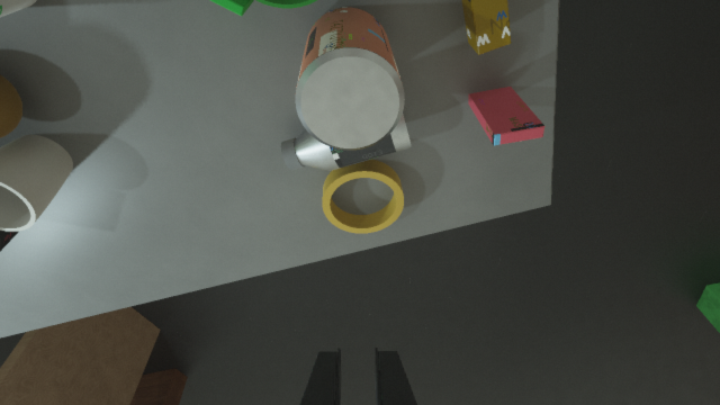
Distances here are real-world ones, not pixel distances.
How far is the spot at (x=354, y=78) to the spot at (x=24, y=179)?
about 32cm
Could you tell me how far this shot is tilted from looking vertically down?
about 41 deg
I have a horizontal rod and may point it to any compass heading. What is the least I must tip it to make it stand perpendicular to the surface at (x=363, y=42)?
about 0 deg
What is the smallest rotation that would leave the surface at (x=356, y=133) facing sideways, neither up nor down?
about 90 deg
